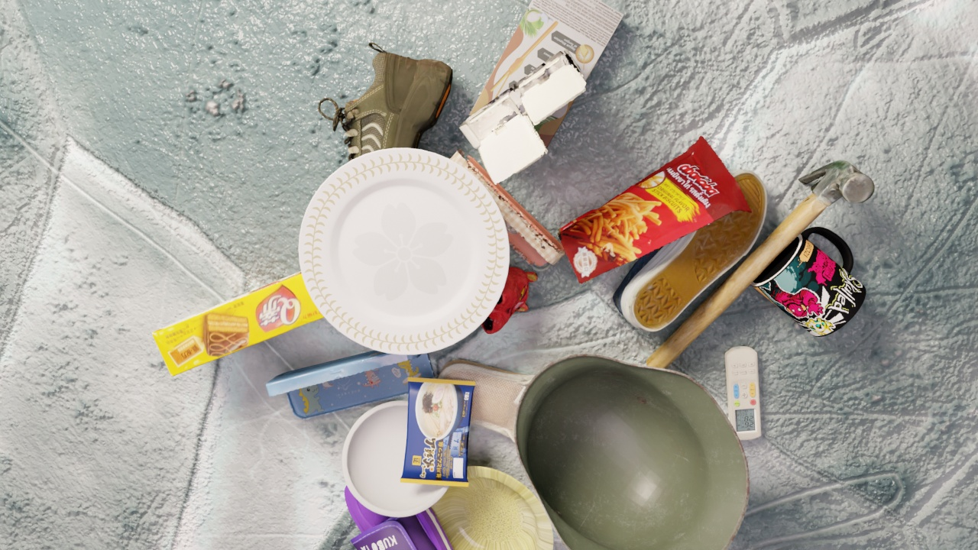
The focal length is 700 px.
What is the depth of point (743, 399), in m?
0.895
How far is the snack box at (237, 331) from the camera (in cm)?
89.3
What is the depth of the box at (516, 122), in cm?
74.8
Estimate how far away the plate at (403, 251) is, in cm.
81.3
